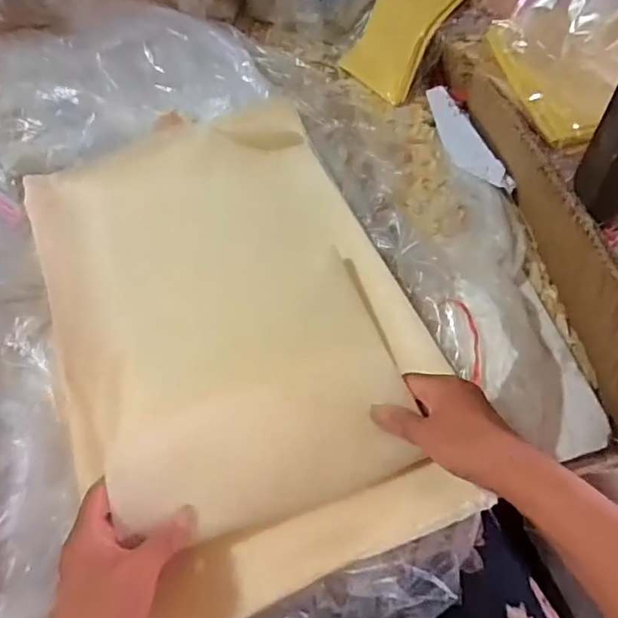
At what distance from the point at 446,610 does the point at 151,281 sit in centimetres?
39.3

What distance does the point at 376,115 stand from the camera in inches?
27.26

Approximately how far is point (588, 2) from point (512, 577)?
55.6cm

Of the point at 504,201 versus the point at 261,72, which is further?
the point at 261,72

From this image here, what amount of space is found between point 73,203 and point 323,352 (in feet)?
1.10

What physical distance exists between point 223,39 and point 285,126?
155 millimetres

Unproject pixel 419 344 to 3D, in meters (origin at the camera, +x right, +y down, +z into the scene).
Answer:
(0.100, 0.032, 0.508)

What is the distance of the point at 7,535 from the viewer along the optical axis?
433 mm

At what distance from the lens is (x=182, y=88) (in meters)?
0.67

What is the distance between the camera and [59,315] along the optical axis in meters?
0.55

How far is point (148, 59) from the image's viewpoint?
66.4cm

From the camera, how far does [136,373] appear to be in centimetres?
52.0

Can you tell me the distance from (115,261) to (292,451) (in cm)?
27.8

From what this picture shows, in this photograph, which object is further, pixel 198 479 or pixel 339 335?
pixel 339 335

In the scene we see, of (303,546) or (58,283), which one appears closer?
(303,546)

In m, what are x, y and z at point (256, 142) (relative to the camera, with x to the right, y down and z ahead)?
(-0.060, -0.191, 0.629)

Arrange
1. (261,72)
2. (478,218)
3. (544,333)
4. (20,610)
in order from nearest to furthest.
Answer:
(20,610) < (544,333) < (478,218) < (261,72)

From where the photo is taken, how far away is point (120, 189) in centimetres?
62.0

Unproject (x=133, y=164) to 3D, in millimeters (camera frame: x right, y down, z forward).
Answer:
(-201, -165, 633)

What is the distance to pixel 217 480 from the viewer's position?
0.45 metres

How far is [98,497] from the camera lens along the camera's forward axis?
0.41 metres

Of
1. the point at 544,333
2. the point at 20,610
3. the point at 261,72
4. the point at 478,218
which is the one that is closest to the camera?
the point at 20,610

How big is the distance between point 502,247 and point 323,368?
0.23 m
